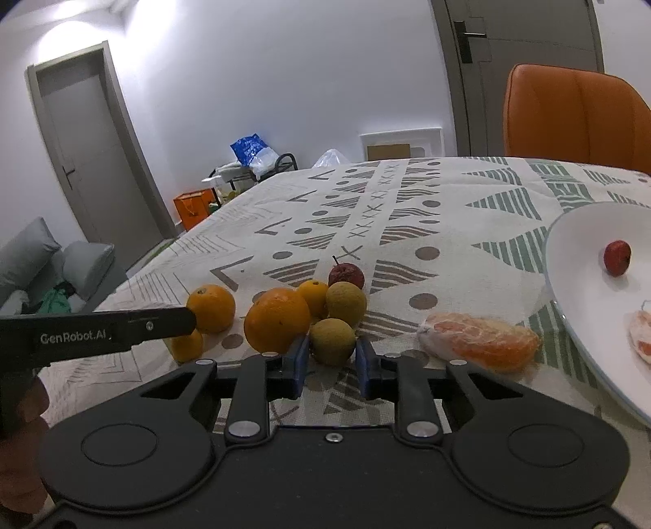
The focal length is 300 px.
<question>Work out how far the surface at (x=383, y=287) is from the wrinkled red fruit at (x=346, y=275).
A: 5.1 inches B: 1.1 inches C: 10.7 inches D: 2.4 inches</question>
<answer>B</answer>
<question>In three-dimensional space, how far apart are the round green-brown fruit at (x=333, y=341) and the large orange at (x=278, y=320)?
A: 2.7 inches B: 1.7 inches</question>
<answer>B</answer>
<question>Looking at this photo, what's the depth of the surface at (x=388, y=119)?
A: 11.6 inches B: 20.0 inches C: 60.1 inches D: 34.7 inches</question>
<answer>C</answer>
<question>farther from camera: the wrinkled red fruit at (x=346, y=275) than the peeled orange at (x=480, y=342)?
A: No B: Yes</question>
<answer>B</answer>
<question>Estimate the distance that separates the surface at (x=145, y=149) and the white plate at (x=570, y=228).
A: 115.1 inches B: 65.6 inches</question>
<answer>A</answer>
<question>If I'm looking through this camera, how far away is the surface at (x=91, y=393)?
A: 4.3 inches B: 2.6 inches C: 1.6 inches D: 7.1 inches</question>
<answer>D</answer>
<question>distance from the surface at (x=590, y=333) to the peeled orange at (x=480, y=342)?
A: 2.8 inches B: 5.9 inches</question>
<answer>A</answer>
